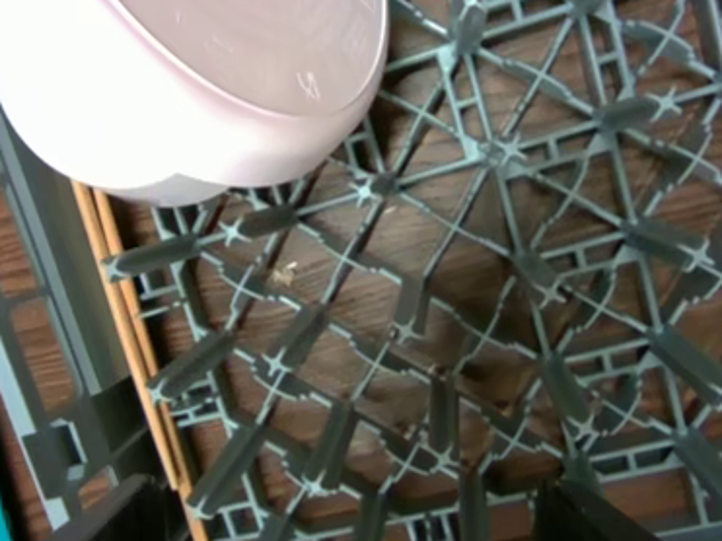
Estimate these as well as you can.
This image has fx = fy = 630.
Q1. Please identify which of the grey dish rack at (514, 224) and the white bowl at (201, 49) is nearest the camera.
A1. the white bowl

Q2. What's the camera depth reading for point (215, 213)?
A2. 32.0 cm

Q3. Now determine: point (178, 376) or point (553, 359), which is farther from the camera?
A3. point (553, 359)

Q4. If I'm looking through this camera, how far away is the chopsticks at (133, 360)?
A4. 31.9 cm

Q5. What depth would a depth sensor at the camera report for point (86, 144)?
A5. 23.7 cm

Q6. Which of point (316, 300) and point (586, 30) is at the front, depth-wise?
A6. point (586, 30)

